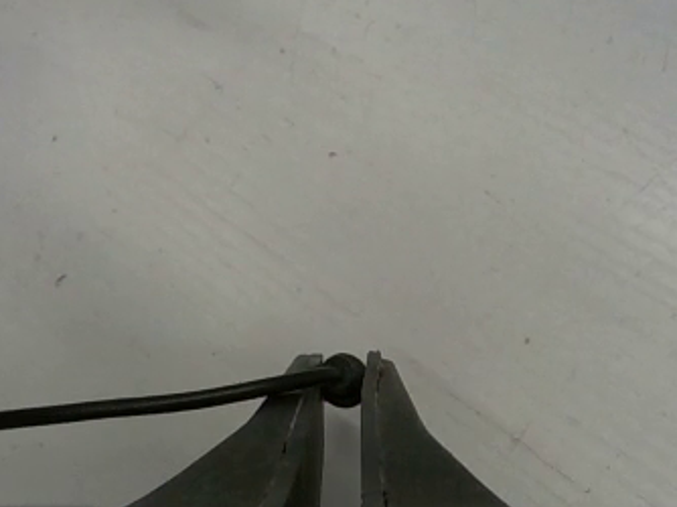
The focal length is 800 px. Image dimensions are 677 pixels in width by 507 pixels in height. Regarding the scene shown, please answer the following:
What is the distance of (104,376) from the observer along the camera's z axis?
18.2 cm

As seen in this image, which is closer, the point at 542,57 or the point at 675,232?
the point at 675,232

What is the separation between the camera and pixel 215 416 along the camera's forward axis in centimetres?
17.3

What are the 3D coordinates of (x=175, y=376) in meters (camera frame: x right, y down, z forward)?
(-0.036, 0.027, 0.178)

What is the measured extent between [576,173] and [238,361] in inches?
3.41

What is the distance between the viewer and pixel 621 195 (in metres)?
0.173

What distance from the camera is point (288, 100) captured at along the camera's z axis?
0.202 meters

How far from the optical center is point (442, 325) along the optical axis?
0.169 m

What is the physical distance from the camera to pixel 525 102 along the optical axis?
0.187 metres

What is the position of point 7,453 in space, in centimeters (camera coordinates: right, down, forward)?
(-7.4, 4.5, 17.9)

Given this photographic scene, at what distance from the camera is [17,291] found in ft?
0.644

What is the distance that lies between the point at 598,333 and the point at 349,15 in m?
0.105

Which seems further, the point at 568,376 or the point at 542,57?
the point at 542,57

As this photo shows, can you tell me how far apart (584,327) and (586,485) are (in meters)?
0.032

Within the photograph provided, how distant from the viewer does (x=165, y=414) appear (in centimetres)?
17.5

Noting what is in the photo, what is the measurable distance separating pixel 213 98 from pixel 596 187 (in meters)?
0.098

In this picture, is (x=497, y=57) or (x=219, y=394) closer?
(x=219, y=394)
